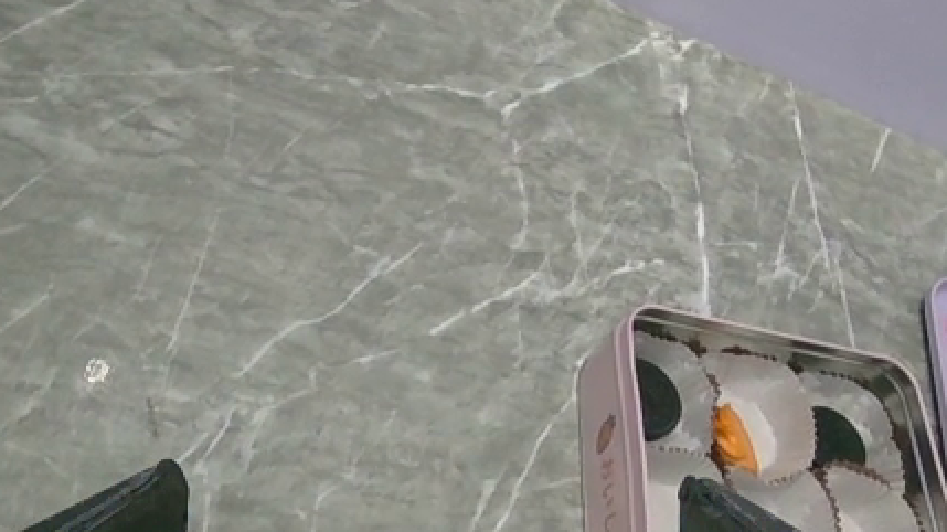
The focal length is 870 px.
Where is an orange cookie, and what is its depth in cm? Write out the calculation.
Position in the image: (733, 440)
Edges: (719, 406), (740, 467)
Apparent size = sqrt((740 - 719)^2 + (467 - 406)^2) = 65 px
Actual size ≈ 3.4 cm
Depth = focal length * actual size / apparent size = 870 * 3.4 / 65 = 45.5 cm
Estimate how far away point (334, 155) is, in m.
0.49
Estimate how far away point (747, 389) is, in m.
0.48
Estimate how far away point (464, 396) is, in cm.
44.5
